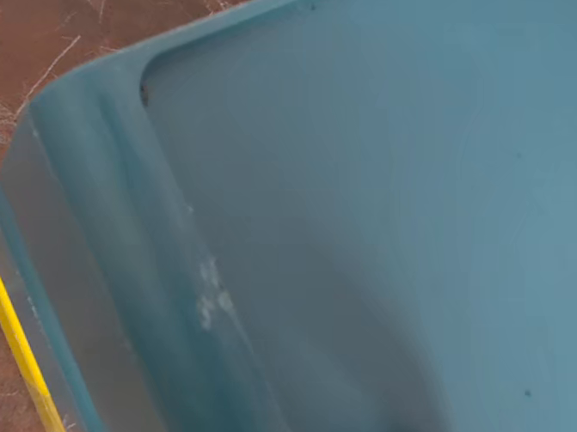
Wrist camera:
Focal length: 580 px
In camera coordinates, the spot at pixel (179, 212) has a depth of 8.2 cm.
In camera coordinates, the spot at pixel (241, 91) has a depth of 9.5 cm.
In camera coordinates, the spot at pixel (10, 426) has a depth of 26.6 cm.
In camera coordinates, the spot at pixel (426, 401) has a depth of 10.9 cm.
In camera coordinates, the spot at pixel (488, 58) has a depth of 13.2 cm.
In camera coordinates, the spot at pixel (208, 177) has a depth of 9.0 cm.
